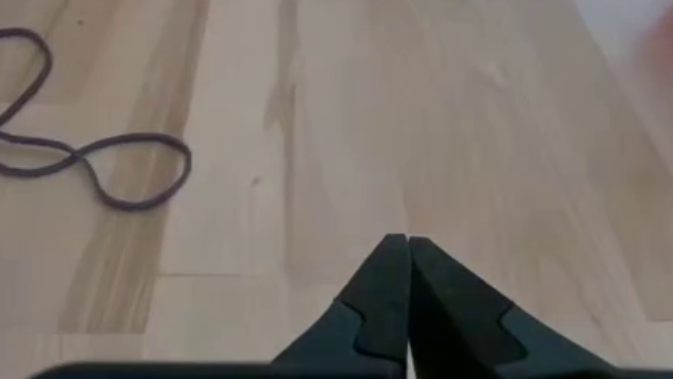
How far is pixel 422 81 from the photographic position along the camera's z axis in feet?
0.871

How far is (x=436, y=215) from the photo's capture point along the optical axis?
21.4 cm

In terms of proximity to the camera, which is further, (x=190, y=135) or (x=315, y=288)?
(x=190, y=135)

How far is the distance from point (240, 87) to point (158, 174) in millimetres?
61

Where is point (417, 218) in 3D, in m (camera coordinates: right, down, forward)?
(0.034, 0.012, 0.212)

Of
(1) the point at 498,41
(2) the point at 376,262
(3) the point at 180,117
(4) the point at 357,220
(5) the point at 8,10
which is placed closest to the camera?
(2) the point at 376,262

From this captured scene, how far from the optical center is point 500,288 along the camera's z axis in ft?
0.648

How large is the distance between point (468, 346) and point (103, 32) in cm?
25.3

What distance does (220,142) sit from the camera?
22.4cm

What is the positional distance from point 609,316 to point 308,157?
5.42 inches

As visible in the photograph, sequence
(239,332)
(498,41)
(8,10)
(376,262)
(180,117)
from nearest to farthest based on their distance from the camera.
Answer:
(376,262) → (239,332) → (180,117) → (8,10) → (498,41)

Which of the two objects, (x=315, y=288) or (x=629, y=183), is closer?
(x=315, y=288)

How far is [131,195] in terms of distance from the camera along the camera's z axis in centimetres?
20.2

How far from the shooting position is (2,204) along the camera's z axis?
0.193 meters

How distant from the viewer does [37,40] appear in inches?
9.72

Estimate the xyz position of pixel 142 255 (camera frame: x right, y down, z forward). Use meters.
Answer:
(-0.069, 0.023, 0.188)

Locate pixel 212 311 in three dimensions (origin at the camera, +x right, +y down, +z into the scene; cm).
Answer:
(-4.2, 4.2, 17.9)

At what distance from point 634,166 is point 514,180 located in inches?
2.74

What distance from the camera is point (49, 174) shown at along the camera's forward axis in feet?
0.667

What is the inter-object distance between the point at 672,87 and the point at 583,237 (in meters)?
0.145

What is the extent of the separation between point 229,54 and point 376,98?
7.8cm

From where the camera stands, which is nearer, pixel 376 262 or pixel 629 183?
pixel 376 262

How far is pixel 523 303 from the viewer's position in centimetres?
19.4
